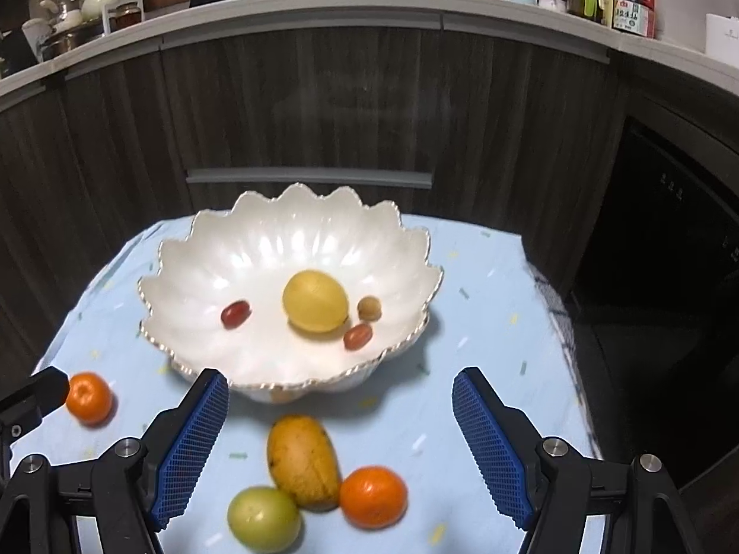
Going from the top of the image toward the bottom, which do you get to later: the orange at [372, 496] or the yellow lemon?
Answer: The orange
To get the orange at [372, 496] sharp after focusing on the yellow lemon, would the focus have to move closer in?
Answer: Yes
Pulled directly away from the camera, would the orange at [372, 496] lead the way ahead of the yellow lemon?
Answer: No
